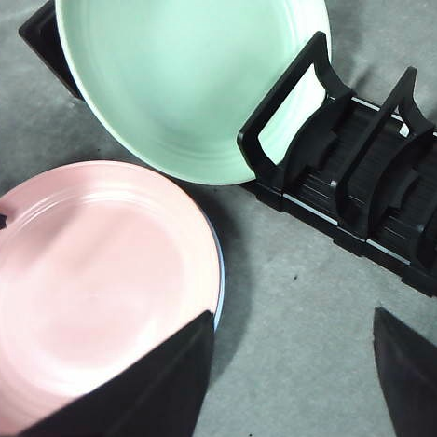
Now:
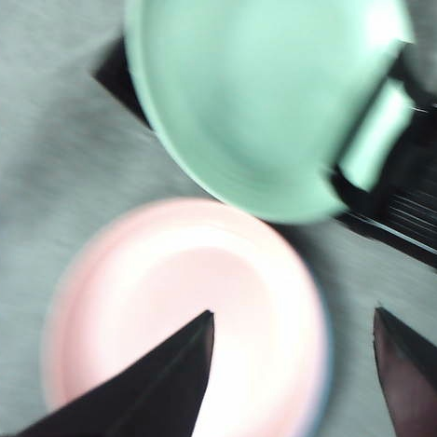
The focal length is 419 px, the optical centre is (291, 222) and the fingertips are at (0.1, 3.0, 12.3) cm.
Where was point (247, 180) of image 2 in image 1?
[170, 145]
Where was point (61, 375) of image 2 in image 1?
out of view
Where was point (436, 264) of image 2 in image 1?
[333, 233]
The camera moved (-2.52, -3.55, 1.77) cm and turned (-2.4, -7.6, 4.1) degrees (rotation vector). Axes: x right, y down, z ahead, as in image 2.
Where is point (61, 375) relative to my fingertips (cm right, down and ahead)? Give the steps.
In image 1: out of view, so can't triangulate
Depth ~ 30.6 cm
Right of the camera ~ -16.6 cm
Down from the camera ~ 11.2 cm
Offset = (right, down, depth) - fingertips = (-16.6, 11.2, 30.6) - (0.1, 3.0, 12.3) = (-16.7, 8.2, 18.3) cm
Between the fingers? no
